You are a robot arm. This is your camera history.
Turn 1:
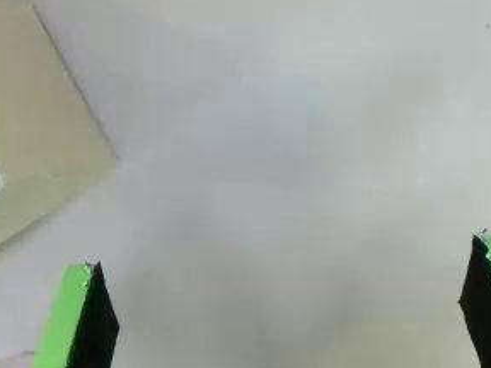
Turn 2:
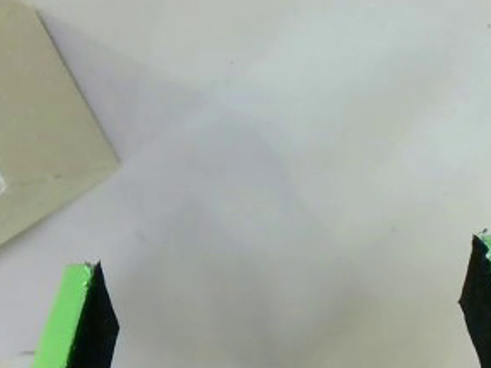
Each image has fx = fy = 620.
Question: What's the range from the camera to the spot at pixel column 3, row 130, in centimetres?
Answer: About 17.5cm.

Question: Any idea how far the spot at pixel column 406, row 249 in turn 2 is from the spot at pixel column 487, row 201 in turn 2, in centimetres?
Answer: About 3.7cm.

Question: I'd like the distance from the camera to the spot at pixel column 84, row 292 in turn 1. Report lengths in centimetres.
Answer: About 12.6cm.

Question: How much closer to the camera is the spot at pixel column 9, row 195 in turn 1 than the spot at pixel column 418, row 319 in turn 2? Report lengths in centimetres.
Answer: 5.7cm.

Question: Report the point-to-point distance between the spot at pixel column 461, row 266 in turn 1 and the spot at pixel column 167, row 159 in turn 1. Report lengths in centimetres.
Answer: About 12.5cm.

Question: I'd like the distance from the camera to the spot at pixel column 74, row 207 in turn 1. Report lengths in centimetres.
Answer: About 25.6cm.

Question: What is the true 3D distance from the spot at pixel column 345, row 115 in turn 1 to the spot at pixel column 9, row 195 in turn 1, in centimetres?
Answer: About 12.8cm.

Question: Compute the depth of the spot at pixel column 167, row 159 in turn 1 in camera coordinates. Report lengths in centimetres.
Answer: About 24.9cm.

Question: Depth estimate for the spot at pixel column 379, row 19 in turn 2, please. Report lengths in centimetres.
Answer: About 23.2cm.

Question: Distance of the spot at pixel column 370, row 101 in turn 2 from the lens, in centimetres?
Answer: About 23.4cm.

